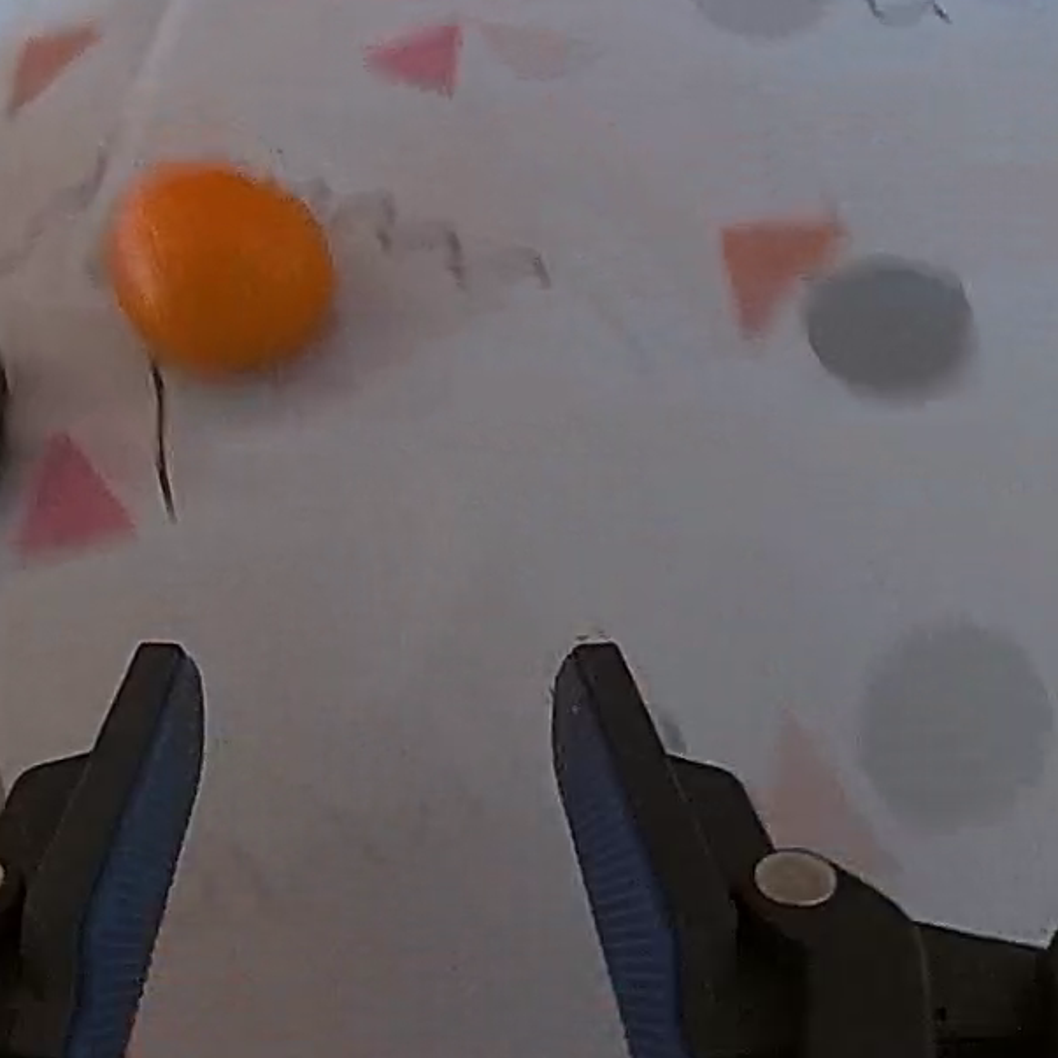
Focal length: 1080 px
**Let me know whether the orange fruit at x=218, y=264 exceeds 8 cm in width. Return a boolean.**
False

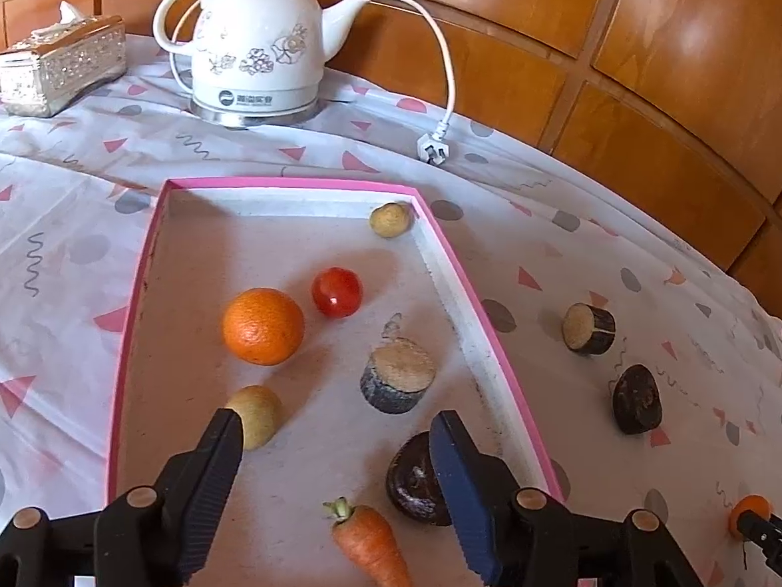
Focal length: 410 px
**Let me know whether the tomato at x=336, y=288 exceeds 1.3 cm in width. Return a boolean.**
True

